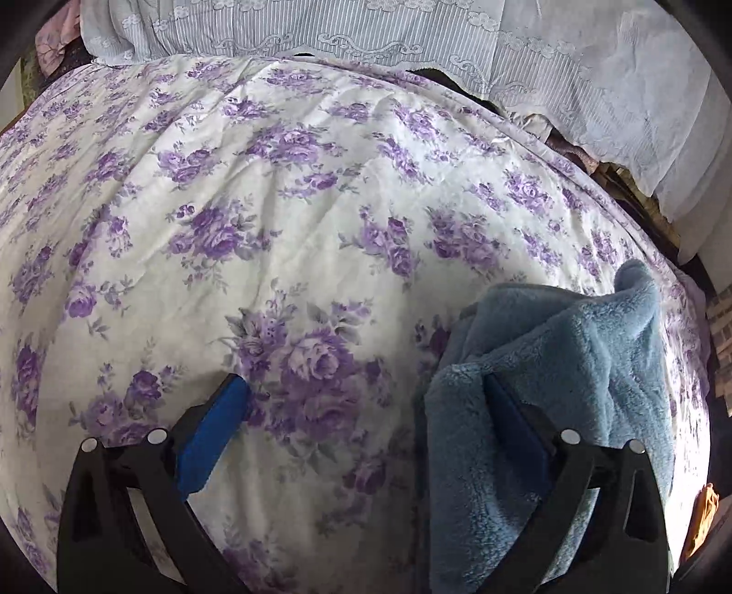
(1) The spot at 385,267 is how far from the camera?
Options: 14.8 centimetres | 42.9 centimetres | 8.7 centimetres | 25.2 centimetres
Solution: 14.8 centimetres
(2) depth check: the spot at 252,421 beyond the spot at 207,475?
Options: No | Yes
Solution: Yes
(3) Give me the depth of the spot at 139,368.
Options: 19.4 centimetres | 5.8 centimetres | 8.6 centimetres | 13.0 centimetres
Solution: 8.6 centimetres
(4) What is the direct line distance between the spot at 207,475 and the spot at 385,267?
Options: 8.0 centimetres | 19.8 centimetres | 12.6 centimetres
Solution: 12.6 centimetres
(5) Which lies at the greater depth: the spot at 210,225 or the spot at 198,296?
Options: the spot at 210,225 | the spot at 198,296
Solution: the spot at 210,225
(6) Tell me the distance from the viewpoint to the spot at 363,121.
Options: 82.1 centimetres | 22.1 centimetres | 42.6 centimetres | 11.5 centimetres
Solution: 22.1 centimetres
